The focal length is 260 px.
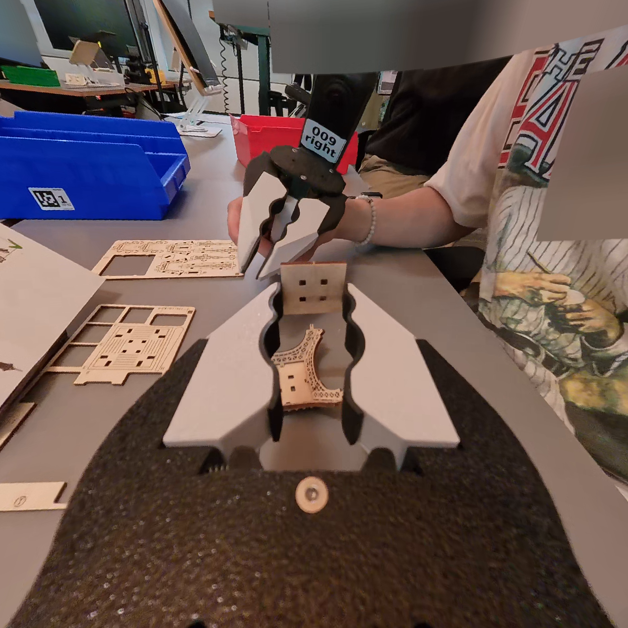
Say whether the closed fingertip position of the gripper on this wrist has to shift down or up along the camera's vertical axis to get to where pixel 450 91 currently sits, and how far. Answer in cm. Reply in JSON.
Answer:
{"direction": "up", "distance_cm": 64.6}

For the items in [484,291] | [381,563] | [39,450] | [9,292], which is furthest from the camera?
[484,291]

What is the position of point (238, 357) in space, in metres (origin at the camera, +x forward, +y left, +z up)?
(0.087, 0.025, -0.014)

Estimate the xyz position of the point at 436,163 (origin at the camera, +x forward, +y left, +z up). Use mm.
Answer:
(921, -427, 526)

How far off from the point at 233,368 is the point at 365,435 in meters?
0.044

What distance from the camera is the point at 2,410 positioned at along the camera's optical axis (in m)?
0.163

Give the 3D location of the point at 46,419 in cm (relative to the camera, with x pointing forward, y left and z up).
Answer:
(17.5, 17.8, -7.0)

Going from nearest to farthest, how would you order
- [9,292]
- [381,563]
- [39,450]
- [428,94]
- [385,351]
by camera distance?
1. [381,563]
2. [385,351]
3. [39,450]
4. [9,292]
5. [428,94]

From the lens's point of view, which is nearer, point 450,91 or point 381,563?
point 381,563

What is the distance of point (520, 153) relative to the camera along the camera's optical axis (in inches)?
10.03

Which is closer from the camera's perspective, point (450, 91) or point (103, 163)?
point (103, 163)

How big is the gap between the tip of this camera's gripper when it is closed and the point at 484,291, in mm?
253

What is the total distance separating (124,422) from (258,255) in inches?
12.26

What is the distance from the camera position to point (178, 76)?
442.3cm

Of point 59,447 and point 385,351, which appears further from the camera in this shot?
point 59,447

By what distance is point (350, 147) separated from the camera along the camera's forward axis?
691 mm

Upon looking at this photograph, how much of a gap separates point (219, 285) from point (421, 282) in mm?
249

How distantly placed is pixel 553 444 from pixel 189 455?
9.79 inches

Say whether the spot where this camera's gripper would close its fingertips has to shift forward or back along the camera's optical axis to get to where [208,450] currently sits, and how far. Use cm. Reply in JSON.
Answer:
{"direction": "back", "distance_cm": 9.2}

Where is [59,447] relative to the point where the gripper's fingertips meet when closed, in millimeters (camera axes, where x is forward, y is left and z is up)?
(11, 158, -97)

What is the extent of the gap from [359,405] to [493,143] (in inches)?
14.80

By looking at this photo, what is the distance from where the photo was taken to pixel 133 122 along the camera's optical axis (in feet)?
1.563

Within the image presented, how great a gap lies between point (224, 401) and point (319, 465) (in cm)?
12.4

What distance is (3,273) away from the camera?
7.89 inches

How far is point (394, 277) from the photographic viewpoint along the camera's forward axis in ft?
1.125

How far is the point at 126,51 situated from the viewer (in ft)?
14.704

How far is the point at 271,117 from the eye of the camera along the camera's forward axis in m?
0.747
